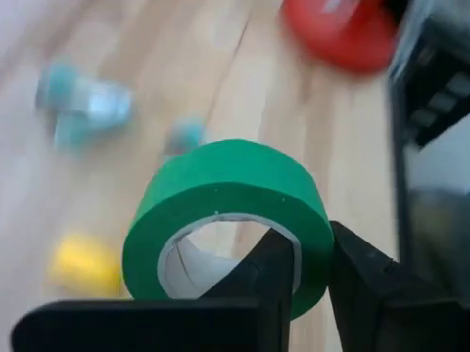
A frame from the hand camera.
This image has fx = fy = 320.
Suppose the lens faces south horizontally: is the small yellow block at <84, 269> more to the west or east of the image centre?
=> east
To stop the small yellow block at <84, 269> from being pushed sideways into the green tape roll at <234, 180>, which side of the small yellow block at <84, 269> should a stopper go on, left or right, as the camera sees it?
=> right
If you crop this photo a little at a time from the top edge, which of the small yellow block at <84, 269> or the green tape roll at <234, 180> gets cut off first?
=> the green tape roll
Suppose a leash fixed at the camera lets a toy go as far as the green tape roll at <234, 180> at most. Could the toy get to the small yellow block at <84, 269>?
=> no
